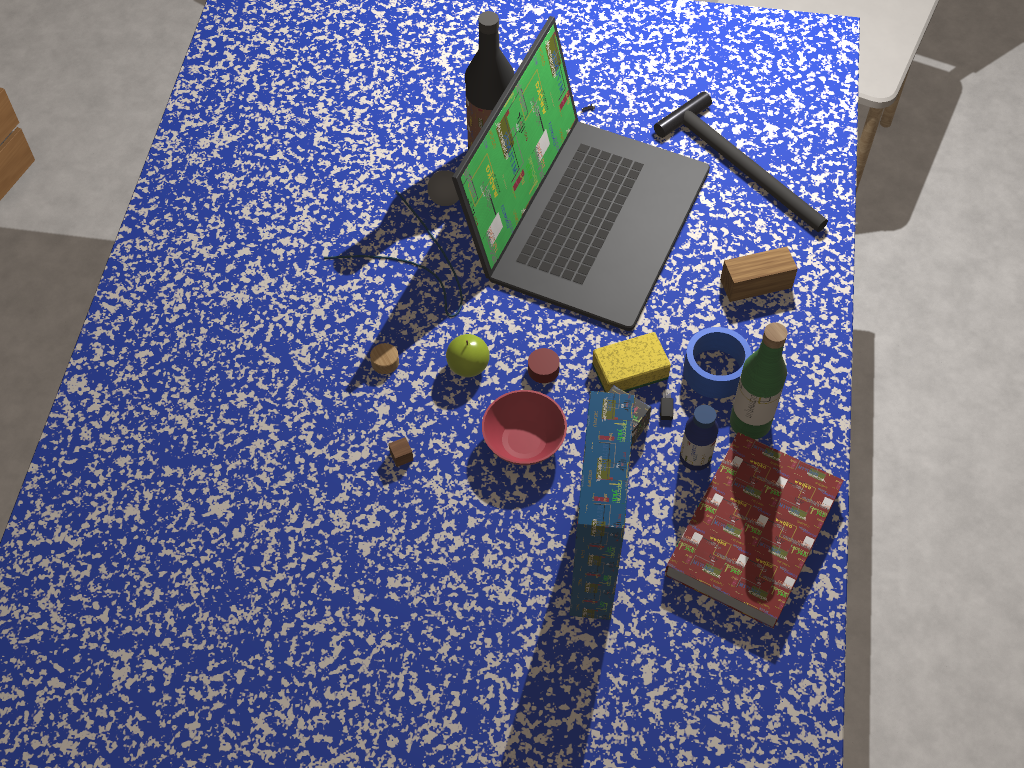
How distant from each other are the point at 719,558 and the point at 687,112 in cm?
81.1

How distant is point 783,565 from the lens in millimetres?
1841

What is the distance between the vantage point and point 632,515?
191.9 centimetres

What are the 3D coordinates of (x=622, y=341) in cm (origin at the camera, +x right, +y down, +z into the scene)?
(16.2, -6.2, 202.7)

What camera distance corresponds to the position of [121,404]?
2.02 metres

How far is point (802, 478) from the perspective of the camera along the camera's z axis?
6.266 ft

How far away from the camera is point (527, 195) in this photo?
85.68 inches

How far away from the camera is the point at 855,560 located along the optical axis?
2805 mm

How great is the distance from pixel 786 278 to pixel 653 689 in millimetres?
679

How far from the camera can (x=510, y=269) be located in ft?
6.99

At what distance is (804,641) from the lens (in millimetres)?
1820

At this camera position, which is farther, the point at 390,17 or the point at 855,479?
the point at 855,479

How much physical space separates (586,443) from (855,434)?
1452mm

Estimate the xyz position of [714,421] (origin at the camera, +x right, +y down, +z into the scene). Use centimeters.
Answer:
(27.4, 5.1, 186.8)

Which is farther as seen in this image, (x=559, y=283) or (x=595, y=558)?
(x=559, y=283)

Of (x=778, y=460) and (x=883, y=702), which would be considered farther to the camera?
(x=883, y=702)

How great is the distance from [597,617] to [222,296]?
0.77 m
